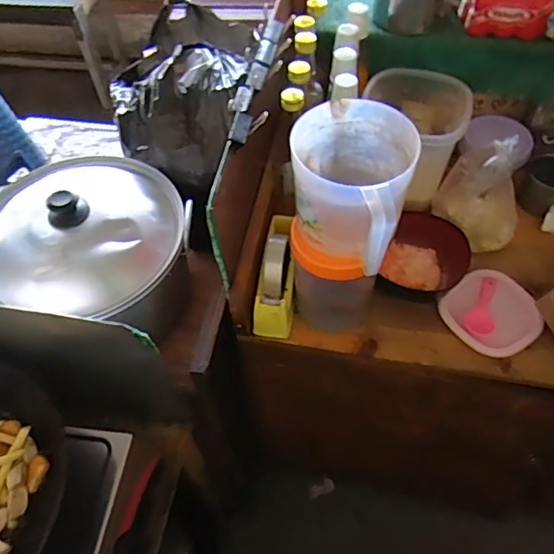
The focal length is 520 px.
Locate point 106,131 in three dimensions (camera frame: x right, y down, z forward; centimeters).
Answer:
(-40.2, -34.3, 122.2)

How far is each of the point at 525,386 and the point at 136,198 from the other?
64.7 centimetres

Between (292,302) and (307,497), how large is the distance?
2.876 ft

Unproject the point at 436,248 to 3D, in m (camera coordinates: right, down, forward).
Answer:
(0.261, -0.046, 0.849)

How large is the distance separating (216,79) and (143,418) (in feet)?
1.817

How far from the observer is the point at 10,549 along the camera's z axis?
0.618m

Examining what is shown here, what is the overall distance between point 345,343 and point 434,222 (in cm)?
25.1

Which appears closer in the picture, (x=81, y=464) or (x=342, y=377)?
(x=81, y=464)

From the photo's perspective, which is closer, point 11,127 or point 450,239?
point 450,239

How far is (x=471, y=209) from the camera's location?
80.8 centimetres

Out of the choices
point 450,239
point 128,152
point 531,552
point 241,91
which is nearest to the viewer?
point 241,91

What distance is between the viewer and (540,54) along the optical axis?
0.861 meters

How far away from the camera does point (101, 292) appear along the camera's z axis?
0.775 m

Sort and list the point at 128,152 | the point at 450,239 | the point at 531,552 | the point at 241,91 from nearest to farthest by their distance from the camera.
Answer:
the point at 241,91, the point at 450,239, the point at 128,152, the point at 531,552

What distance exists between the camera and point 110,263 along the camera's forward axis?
29.48 inches

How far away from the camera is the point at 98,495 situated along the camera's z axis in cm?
70.2

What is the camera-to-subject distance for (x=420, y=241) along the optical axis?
86.8cm

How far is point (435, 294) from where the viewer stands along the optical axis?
806 millimetres

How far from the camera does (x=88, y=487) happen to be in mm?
705

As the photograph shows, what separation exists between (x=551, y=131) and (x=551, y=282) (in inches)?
11.10

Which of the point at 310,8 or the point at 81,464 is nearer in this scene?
the point at 81,464

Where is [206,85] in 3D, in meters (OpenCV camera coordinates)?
(-0.110, -0.300, 0.810)

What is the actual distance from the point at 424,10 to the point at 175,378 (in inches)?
29.53
